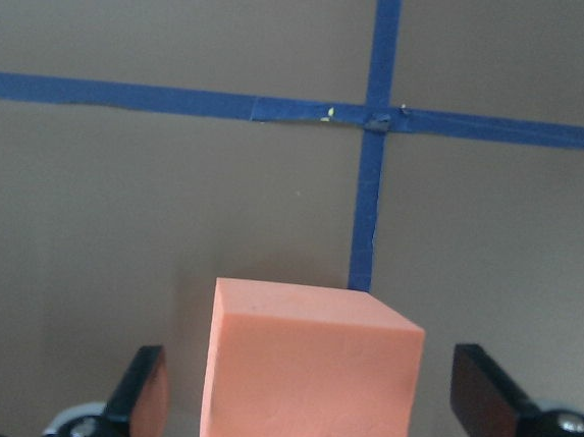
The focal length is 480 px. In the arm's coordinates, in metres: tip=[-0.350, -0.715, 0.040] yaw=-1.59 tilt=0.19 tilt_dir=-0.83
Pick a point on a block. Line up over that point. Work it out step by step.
Block: pixel (307, 392)
Spot straight below the gripper: (307, 358)
Offset right in the image ~ -0.004 m
Offset up in the image ~ -0.004 m
Image right, in the arm's axes = (cos(yaw), sin(yaw)) = (cos(-1.59), sin(-1.59)) = (-0.019, -1.000)
Image up, in the arm's axes = (-sin(yaw), cos(yaw)) = (1.000, -0.019)
Move = offset right * image right + offset up * image up = -0.004 * (-0.019, -1.000) + (-0.004) * (1.000, -0.019) = (-0.004, 0.004) m
Target = tip + move = (-0.350, -0.715) + (-0.004, 0.004) = (-0.354, -0.711) m
Distance to move = sqrt((-0.004)**2 + 0.004**2) = 0.006 m
Lined up already (within 0.02 m)? 0.006 < 0.02, so yes
